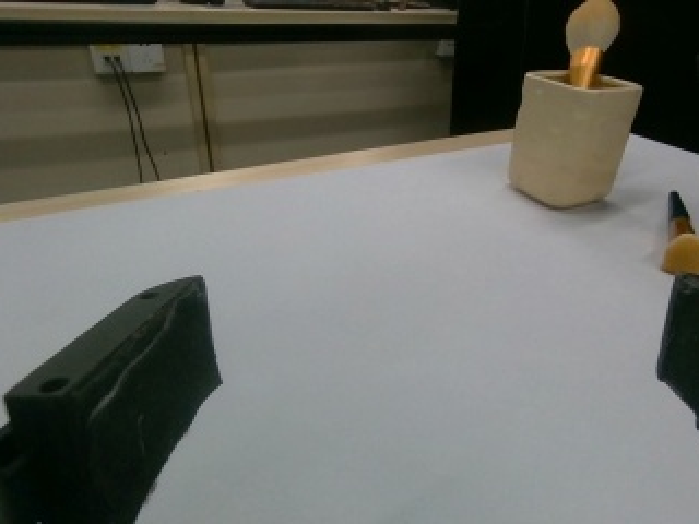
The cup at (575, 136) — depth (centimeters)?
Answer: 38.1 cm
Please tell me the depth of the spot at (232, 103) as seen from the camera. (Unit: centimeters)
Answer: 149.6 cm
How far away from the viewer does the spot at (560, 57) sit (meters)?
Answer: 1.239 m
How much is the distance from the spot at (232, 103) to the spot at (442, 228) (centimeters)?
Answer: 127.7 cm
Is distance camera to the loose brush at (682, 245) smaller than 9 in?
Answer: no
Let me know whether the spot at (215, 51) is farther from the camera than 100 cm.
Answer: yes
